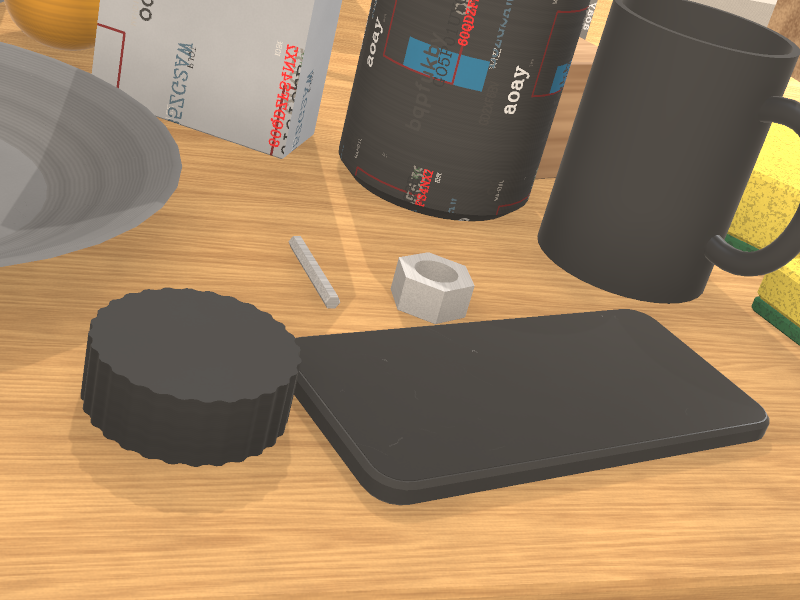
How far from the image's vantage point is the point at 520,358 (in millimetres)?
387

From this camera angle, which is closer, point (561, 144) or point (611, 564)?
point (611, 564)

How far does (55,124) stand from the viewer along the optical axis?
18.05 inches

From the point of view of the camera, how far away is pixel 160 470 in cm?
30.6

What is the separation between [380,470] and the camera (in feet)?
1.03

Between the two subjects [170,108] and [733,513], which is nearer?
[733,513]

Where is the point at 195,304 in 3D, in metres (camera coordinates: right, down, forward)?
(-0.060, 0.001, 0.343)

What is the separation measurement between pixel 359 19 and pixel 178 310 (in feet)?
1.47

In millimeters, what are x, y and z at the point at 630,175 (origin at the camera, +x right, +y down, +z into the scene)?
(89, -48, 449)

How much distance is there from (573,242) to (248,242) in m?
0.13

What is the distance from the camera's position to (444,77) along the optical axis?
46.1 cm

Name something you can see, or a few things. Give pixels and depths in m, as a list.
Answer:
- cap (189, 376): 0.309 m

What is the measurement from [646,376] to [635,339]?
0.084ft

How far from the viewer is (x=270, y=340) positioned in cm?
33.5

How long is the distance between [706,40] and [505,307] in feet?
0.50

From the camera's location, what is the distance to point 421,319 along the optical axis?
1.353ft

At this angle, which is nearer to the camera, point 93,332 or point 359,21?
point 93,332

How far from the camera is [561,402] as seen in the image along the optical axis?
0.37 m
